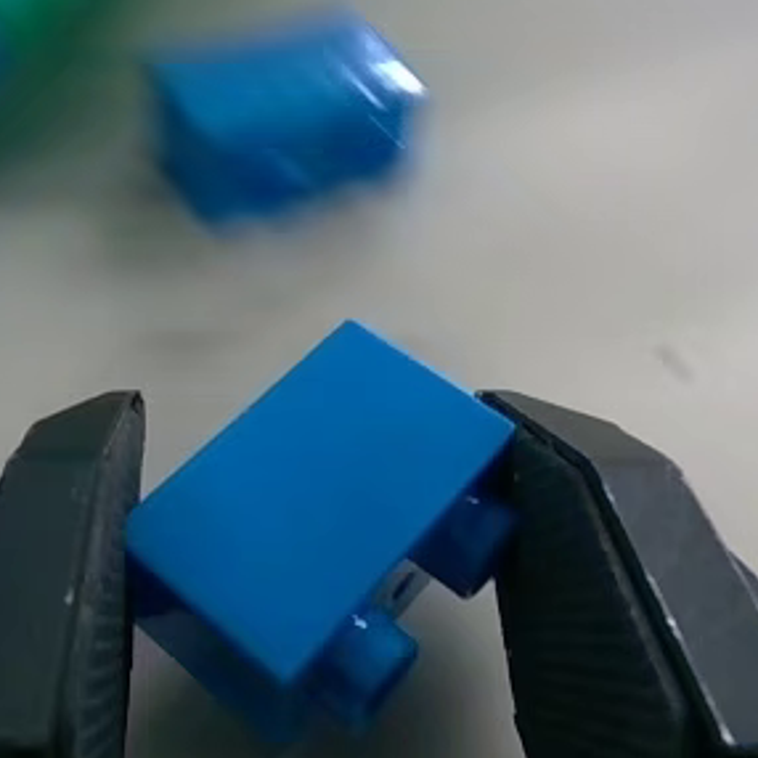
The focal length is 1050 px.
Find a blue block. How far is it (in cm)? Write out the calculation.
Pixel: (316, 515)
Opposite edges: (196, 676), (448, 382)
Size in pixels = sqrt((448 - 196)^2 + (676 - 382)^2) = 387 px
True size ≈ 3.5 cm
Depth = focal length * true size / size in pixels = 1050 * 3.5 / 387 = 9.5 cm
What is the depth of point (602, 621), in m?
0.072
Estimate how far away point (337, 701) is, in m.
0.087
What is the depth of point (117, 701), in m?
0.084
